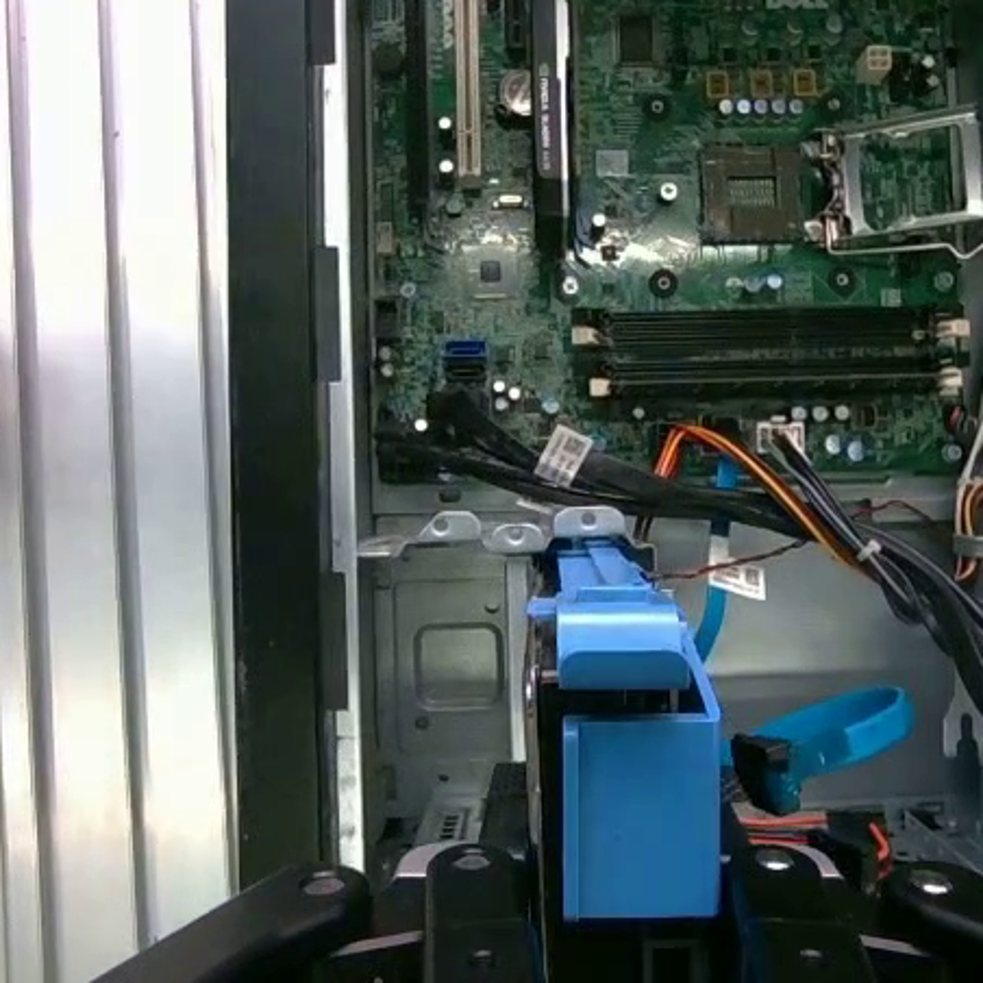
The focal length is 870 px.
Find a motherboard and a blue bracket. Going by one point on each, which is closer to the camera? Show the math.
Motherboard: pixel (607, 114), depth ≈ 36.0 cm
Blue bracket: pixel (640, 770), depth ≈ 11.4 cm
Comparison: 11.4 < 36.0
Closer to the camera: blue bracket
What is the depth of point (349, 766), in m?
0.200
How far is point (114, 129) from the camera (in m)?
0.375
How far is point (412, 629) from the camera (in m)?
0.365
